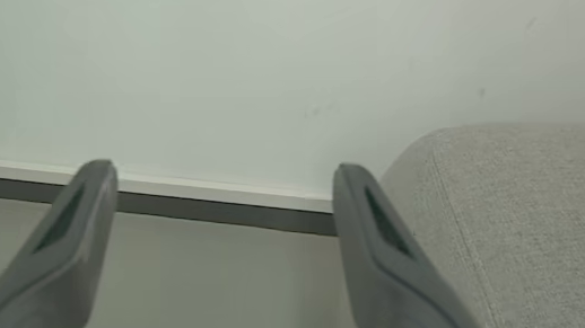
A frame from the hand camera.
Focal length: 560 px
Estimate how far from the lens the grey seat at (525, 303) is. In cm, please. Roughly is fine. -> about 31 cm
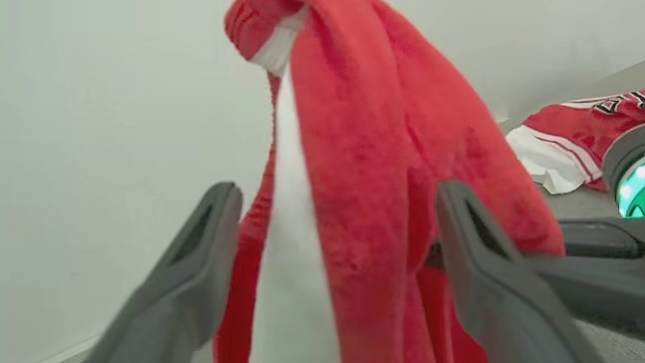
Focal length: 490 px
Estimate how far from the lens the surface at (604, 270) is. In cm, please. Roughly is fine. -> about 16 cm
